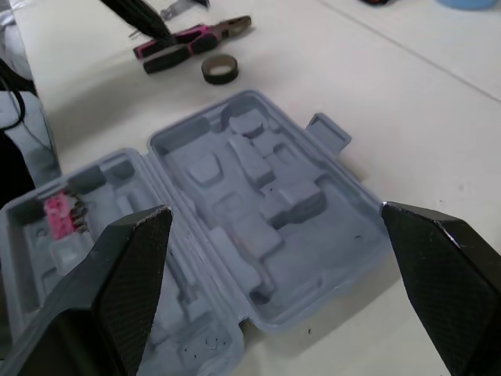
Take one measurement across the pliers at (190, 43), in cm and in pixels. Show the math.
Real size ≈ 14.6 cm
Opposite edges: (141, 60), (250, 24)
Apparent size = √((250 - 141)² + (60 - 24)²) = 115 px
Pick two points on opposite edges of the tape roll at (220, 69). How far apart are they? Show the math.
Real size ≈ 4.0 cm
Opposite edges: (204, 75), (237, 64)
Apparent size = √((237 - 204)² + (75 - 64)²) = 35 px
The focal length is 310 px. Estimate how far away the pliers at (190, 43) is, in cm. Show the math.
Distance = focal length × real size / apparent size = 310 × 14.6 / 115 = 39.4 cm
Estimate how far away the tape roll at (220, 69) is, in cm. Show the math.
Distance = focal length × real size / apparent size = 310 × 4.0 / 35 = 35.4 cm
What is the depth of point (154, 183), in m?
0.25
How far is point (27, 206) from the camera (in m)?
0.25
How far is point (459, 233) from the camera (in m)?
0.07
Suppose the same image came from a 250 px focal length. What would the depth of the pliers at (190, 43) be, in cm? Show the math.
Distance = focal length × real size / apparent size = 250 × 14.6 / 115 = 31.7 cm
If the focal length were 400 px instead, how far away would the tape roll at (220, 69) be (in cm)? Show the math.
Distance = focal length × real size / apparent size = 400 × 4.0 / 35 = 45.7 cm
